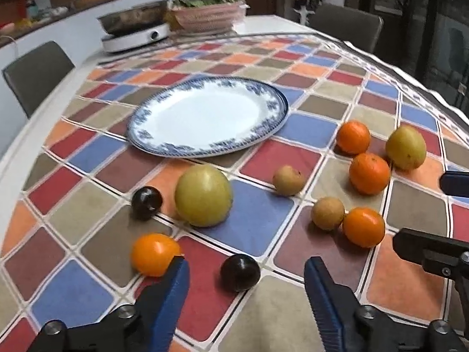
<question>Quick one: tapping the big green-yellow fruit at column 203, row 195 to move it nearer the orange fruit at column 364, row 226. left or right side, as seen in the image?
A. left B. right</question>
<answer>A.</answer>
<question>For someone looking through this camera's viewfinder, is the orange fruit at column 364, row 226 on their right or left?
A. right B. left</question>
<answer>A.</answer>
